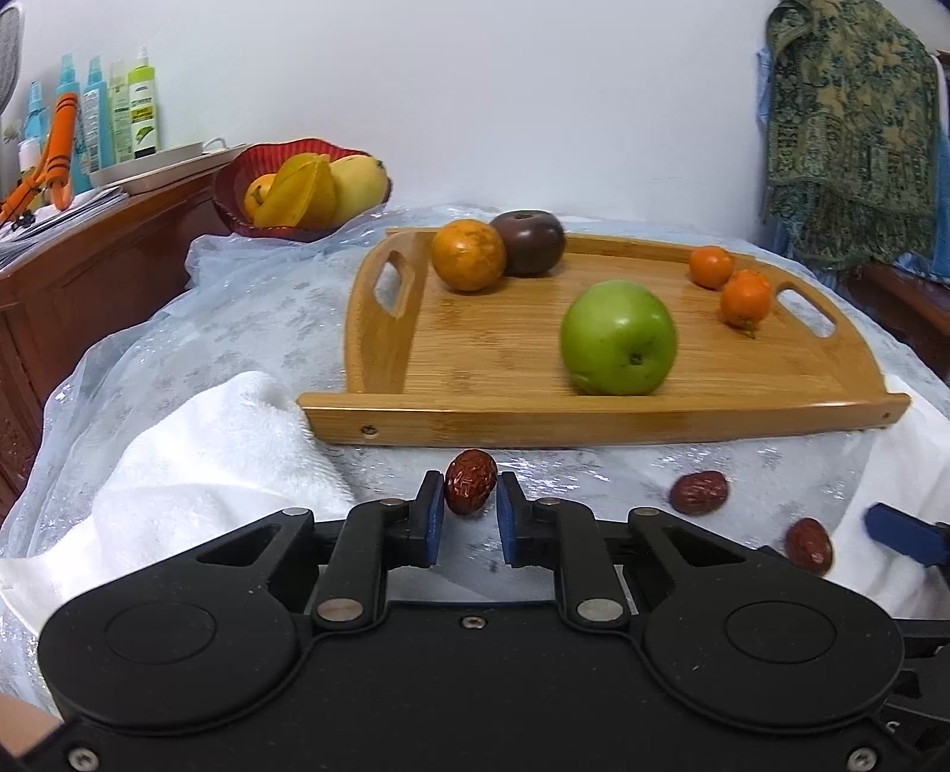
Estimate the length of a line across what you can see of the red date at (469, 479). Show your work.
Physical span ≈ 2.5 cm
Edges: (451, 510), (486, 452)
Span in the image = √((486 - 451)² + (510 - 452)²) = 68 px
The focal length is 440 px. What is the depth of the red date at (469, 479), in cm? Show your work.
Depth = focal length × physical span / span in the image = 440 × 2.5 / 68 = 16.2 cm
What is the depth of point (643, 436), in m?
0.196
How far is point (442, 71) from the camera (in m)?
0.584
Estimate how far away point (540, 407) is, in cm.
18.6
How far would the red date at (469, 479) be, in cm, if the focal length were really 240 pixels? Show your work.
Depth = focal length × physical span / span in the image = 240 × 2.5 / 68 = 8.8 cm
